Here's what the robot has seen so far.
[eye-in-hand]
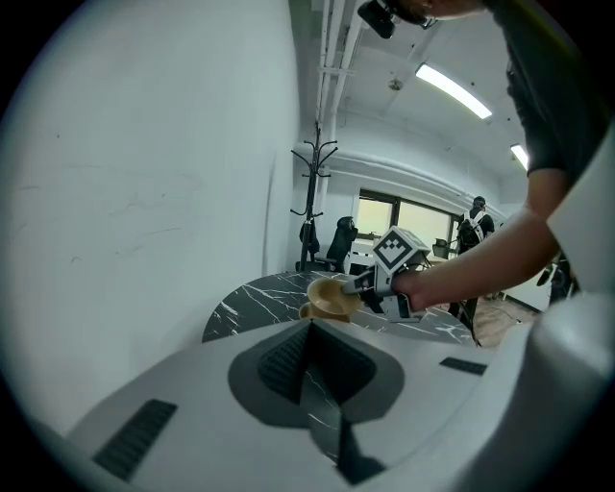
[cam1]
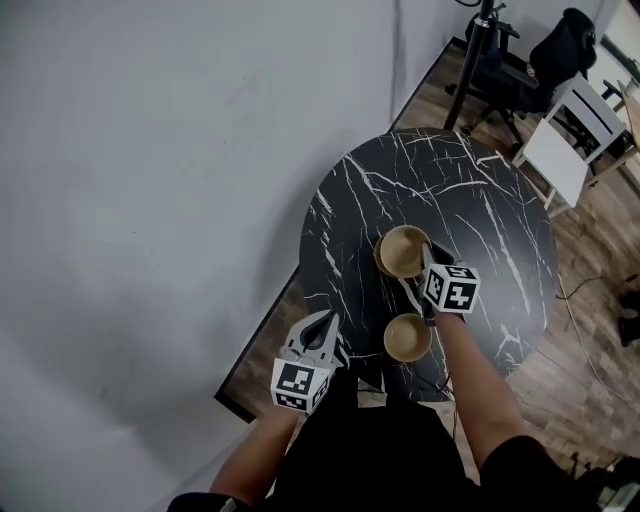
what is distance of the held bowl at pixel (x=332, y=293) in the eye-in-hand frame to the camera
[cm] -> About 34.5 centimeters from the camera.
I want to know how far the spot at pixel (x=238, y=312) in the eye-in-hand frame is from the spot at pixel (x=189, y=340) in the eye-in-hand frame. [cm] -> Roughly 25.7 centimeters.
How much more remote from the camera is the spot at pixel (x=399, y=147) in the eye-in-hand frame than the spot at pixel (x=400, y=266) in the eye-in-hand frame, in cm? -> That's about 182.8 centimeters.
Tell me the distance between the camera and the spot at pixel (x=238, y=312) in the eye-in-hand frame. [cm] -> About 33.7 centimeters.
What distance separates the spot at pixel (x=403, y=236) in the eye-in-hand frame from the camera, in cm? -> I'd estimate 21.5 centimeters.
